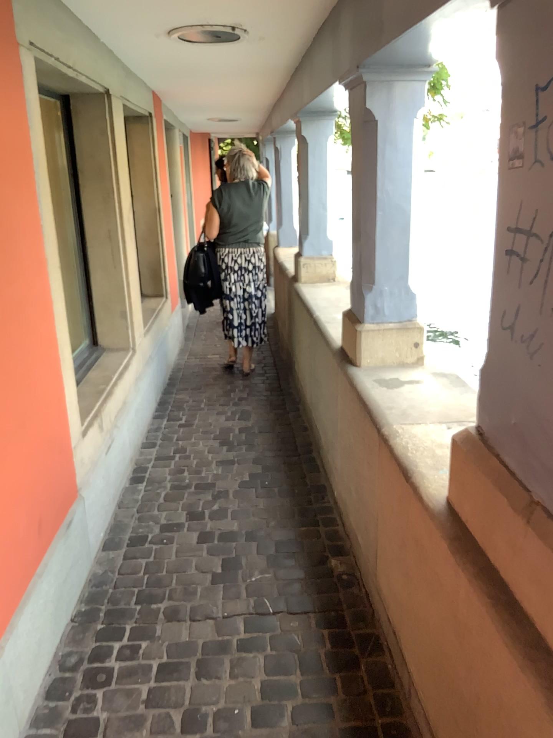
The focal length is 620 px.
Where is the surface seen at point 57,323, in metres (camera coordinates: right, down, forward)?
(-0.73, -0.13, 2.07)

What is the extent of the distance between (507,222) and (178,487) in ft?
7.22

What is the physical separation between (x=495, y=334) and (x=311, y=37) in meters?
2.45

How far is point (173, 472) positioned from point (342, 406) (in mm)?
1093

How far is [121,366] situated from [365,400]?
1.68 meters

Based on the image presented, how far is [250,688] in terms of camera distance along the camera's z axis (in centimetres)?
181

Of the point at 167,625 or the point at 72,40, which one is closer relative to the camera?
the point at 167,625

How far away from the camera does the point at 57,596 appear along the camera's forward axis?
1.99 meters

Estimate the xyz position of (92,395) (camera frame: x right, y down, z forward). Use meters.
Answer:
(-0.82, 0.15, 2.78)

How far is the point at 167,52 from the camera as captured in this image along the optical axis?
3.31 metres

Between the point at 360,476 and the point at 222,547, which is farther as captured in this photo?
the point at 222,547

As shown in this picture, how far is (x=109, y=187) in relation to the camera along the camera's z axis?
329 cm

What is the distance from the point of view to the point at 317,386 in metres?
3.25

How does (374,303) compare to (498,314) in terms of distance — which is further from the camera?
(374,303)

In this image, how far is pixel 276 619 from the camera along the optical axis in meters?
2.09

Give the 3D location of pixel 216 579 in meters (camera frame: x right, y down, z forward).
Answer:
(-0.22, 0.81, 2.31)

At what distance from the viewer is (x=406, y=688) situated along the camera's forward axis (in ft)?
5.57

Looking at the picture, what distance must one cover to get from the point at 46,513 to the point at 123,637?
487 mm

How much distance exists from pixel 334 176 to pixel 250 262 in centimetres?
84

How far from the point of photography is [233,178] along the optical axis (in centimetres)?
437

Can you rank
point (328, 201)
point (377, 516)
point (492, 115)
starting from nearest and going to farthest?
point (492, 115)
point (377, 516)
point (328, 201)

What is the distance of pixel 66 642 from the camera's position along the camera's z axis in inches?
78.7

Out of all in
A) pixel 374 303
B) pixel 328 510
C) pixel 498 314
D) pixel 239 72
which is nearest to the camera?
pixel 498 314
